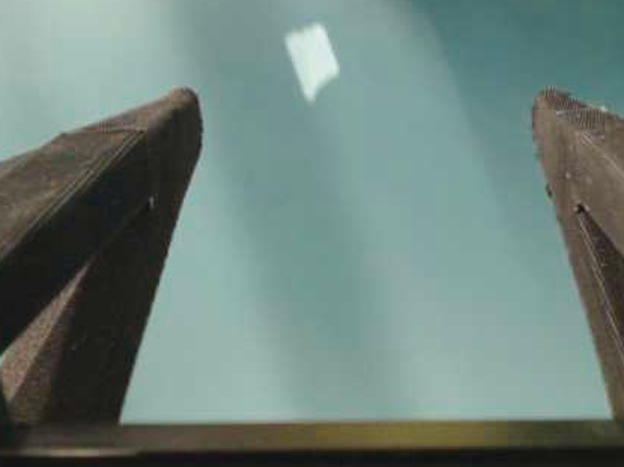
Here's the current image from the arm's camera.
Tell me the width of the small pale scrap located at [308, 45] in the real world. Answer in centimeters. Around 1.2 centimeters.
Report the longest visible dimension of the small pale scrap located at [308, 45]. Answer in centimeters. Around 1.7 centimeters.
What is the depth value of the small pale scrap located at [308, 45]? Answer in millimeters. Around 283 millimeters.
